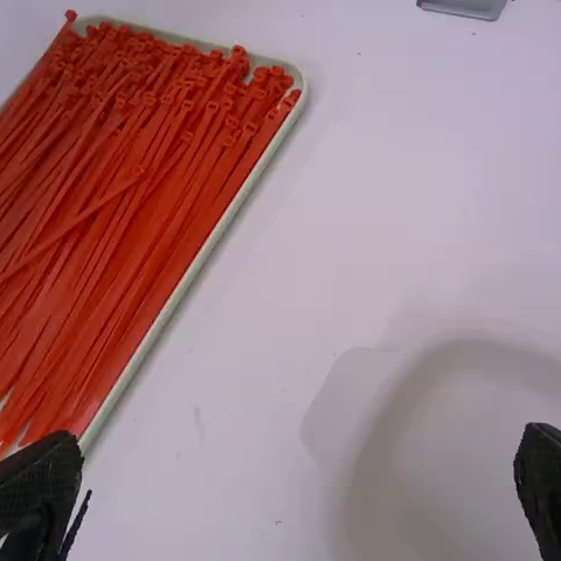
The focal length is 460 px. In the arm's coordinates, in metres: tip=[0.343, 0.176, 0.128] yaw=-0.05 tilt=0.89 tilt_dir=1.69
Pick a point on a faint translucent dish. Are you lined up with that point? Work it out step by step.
Faint translucent dish: at (471, 444)
Spot straight below the gripper: (360, 473)
Gap right in the picture: about 0.053 m
Gap up in the picture: about 0.014 m
Picture right, in the arm's axes = (cos(yaw), sin(yaw)) = (cos(-0.05), sin(-0.05)) = (0.999, -0.050)
Picture up, in the arm's axes = (-sin(yaw), cos(yaw)) = (0.050, 0.999)
Move = gap right * picture right + gap up * picture up = 0.053 * (0.999, -0.050) + 0.014 * (0.050, 0.999) = (0.054, 0.011) m
Target = tip + move = (0.343, 0.176) + (0.054, 0.011) = (0.397, 0.187) m
Distance to move = sqrt(0.054^2 + 0.011^2) = 0.055 m
Lined up (within 0.02 m)? 0.055 >= 0.02, so no
